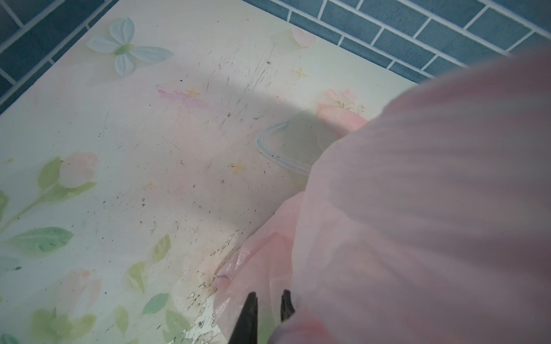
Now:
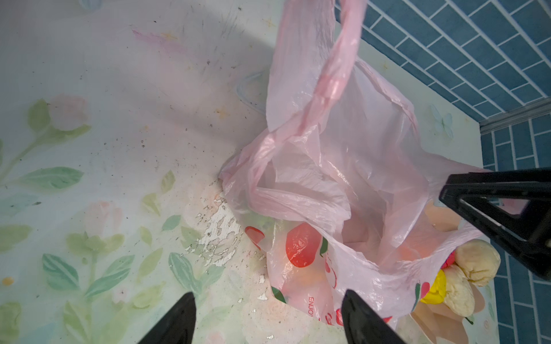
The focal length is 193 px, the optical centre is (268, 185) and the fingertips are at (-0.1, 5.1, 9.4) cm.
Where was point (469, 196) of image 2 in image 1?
out of view
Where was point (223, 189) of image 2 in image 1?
[227, 262]
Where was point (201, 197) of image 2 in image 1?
[198, 271]
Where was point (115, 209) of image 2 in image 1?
[95, 281]
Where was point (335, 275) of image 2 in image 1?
out of view
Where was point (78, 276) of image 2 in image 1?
out of view
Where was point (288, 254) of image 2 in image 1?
out of view
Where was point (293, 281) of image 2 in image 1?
out of view
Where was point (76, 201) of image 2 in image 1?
[57, 268]
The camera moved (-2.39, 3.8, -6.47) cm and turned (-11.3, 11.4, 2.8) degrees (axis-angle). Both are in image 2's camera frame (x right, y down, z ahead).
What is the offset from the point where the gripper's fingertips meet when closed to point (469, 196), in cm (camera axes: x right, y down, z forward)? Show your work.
In image 1: out of view, so can't triangulate
Estimated depth ≈ 17.9 cm
Right of the camera ≈ 18.7 cm
Down from the camera ≈ 0.8 cm
Offset = (right, down, depth) - fingertips = (18.7, 0.8, 17.9) - (-0.1, 5.1, 9.4) = (18.8, -4.3, 8.5) cm
Between the fingers? no
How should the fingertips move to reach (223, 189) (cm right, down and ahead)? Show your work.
In image 1: (227, 262)
Lens distortion: small, but non-square pixels can throw off triangulation
Estimated depth ≈ 29.2 cm
Right of the camera ≈ -6.8 cm
Down from the camera ≈ 0.4 cm
Offset = (right, down, depth) - fingertips = (-6.8, 0.4, 29.2) - (-0.1, 5.1, 9.4) = (-6.7, -4.7, 19.8) cm
Between the fingers? no
